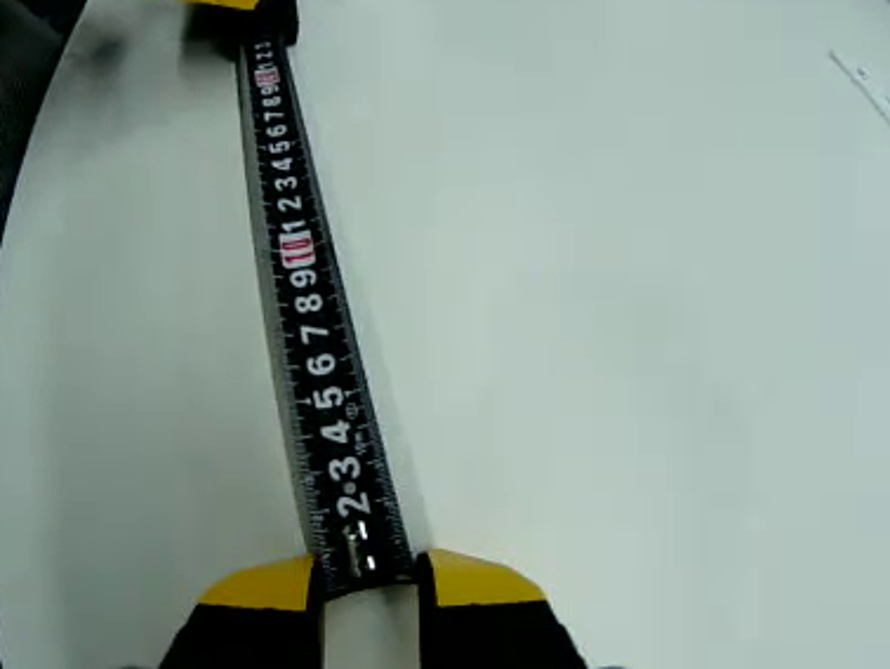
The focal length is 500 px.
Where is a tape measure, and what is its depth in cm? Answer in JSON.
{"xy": [344, 486], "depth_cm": 12.2}
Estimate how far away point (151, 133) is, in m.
0.210
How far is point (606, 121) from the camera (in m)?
0.193
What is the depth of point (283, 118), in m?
0.187
